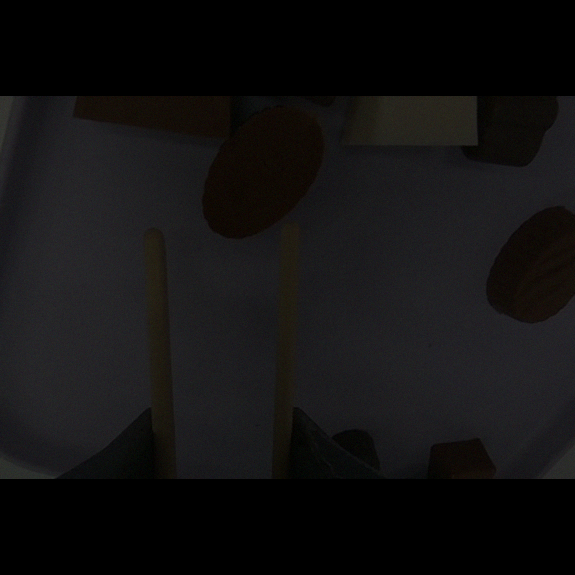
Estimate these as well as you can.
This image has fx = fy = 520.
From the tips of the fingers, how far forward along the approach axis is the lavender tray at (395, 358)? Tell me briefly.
Roughly 35 mm.

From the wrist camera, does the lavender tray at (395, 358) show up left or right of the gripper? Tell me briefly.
Right, that's it.

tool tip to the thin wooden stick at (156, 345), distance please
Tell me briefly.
The fingertips are 35 mm from the thin wooden stick at (156, 345).

